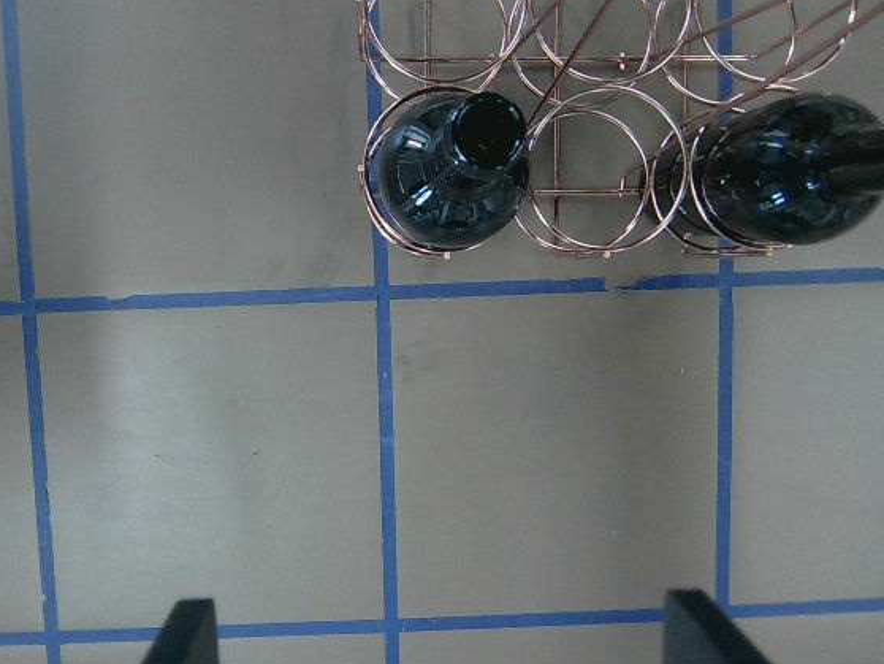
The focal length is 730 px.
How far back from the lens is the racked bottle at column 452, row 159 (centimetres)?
25.1
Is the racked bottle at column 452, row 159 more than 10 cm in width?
No.
